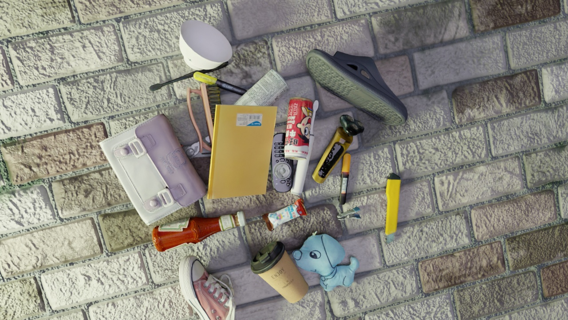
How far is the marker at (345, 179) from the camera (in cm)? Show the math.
Opposite edges: (347, 153), (341, 205)
Actual size across the line of sight ~ 12.3 cm
Apparent size = sqrt((347 - 341)**2 + (205 - 153)**2) = 52 px
Focal length ~ 410 px
Depth = focal length * actual size / apparent size = 410 * 12.3 / 52 = 97.0 cm
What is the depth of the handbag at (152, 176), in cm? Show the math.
Opposite edges: (131, 127), (178, 209)
Actual size across the line of sight ~ 20.0 cm
Apparent size = sqrt((178 - 131)**2 + (209 - 127)**2) = 95 px
Depth = focal length * actual size / apparent size = 410 * 20.0 / 95 = 86.3 cm
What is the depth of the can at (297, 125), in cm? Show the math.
Opposite edges: (301, 97), (295, 159)
Actual size across the line of sight ~ 13.9 cm
Apparent size = sqrt((301 - 295)**2 + (159 - 97)**2) = 62 px
Depth = focal length * actual size / apparent size = 410 * 13.9 / 62 = 91.9 cm
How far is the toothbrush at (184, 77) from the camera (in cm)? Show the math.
Opposite edges: (149, 89), (228, 62)
Actual size across the line of sight ~ 18.3 cm
Apparent size = sqrt((228 - 149)**2 + (89 - 62)**2) = 83 px
Depth = focal length * actual size / apparent size = 410 * 18.3 / 83 = 90.4 cm
